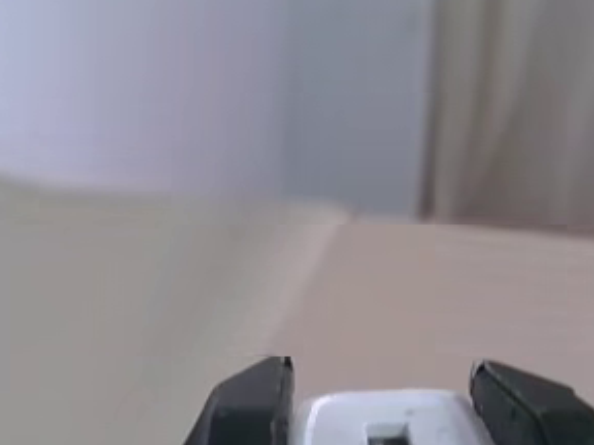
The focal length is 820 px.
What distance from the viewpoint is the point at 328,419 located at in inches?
3.35

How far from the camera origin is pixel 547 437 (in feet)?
0.239

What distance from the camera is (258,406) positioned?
81mm

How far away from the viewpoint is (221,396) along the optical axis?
84 millimetres

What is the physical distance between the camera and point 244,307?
0.587 meters

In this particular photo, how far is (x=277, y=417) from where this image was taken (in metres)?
0.079

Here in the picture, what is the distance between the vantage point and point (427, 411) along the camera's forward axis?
0.087 m

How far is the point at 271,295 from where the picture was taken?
1.985ft

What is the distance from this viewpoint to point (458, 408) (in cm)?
8.8
